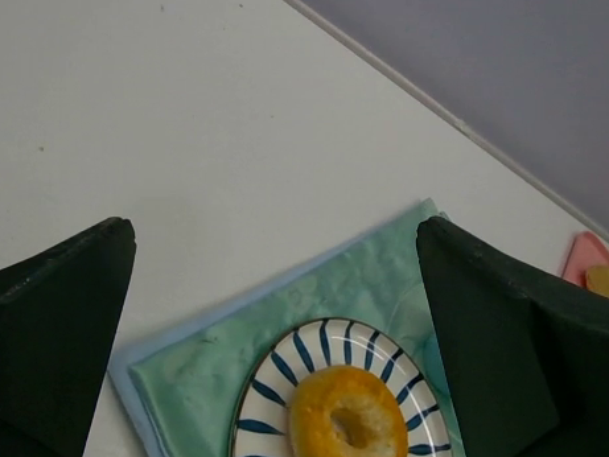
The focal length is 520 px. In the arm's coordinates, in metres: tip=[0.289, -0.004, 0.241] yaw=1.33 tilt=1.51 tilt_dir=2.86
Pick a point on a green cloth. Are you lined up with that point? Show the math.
Green cloth: at (190, 383)
Going straight down, the gripper lands at: (77, 383)
Gap right in the picture: about 0.068 m
Gap up in the picture: about 0.007 m
Picture right, in the arm's axes = (cos(yaw), sin(yaw)) = (cos(1.33), sin(1.33)) = (0.238, 0.971)
Picture up, in the arm's axes = (-sin(yaw), cos(yaw)) = (-0.971, 0.238)
Move = gap right * picture right + gap up * picture up = 0.068 * (0.238, 0.971) + 0.007 * (-0.971, 0.238) = (0.009, 0.068) m
Target = tip + move = (0.289, -0.004) + (0.009, 0.068) = (0.298, 0.064) m
Distance to move = sqrt(0.009^2 + 0.068^2) = 0.069 m
Lined up (within 0.02 m)? 0.069 >= 0.02, so no
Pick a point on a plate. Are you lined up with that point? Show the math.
Plate: at (322, 344)
Going straight down, the gripper lands at: (77, 383)
Gap right in the picture: about 0.178 m
Gap up in the picture: about 0.051 m
Picture right, in the arm's axes = (cos(yaw), sin(yaw)) = (cos(1.33), sin(1.33)) = (0.238, 0.971)
Picture up, in the arm's axes = (-sin(yaw), cos(yaw)) = (-0.971, 0.238)
Move = gap right * picture right + gap up * picture up = 0.178 * (0.238, 0.971) + 0.051 * (-0.971, 0.238) = (-0.007, 0.185) m
Target = tip + move = (0.289, -0.004) + (-0.007, 0.185) = (0.282, 0.181) m
Distance to move = sqrt((-0.007)^2 + 0.185^2) = 0.185 m
Lined up (within 0.02 m)? 0.185 >= 0.02, so no
